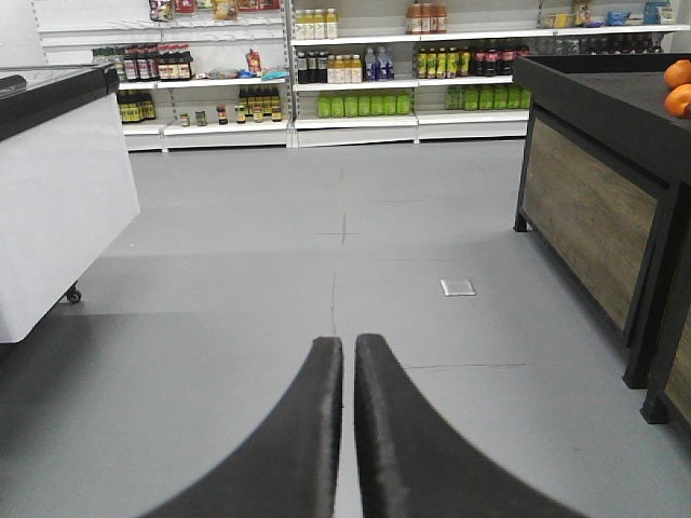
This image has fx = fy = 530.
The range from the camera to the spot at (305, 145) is 13 ft.
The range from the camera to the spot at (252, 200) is 10 ft.
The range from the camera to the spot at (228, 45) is 13 ft.
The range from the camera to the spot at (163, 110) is 14 ft.
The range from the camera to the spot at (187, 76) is 13 ft.
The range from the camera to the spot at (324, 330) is 6 ft.
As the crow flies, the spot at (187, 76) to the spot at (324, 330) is 9 ft.
